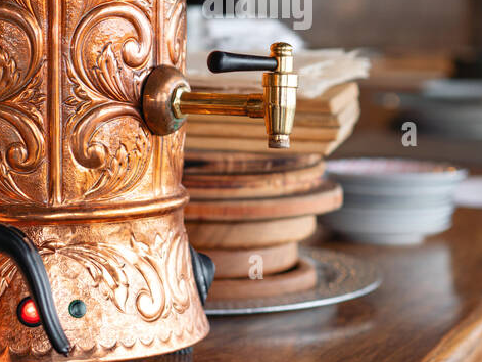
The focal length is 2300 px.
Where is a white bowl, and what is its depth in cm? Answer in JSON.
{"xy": [393, 199], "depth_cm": 211.8}
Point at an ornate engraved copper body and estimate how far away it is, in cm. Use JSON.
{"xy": [49, 65], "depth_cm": 148.1}
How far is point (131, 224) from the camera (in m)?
1.510
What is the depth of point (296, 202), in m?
1.805
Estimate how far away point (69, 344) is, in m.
1.480
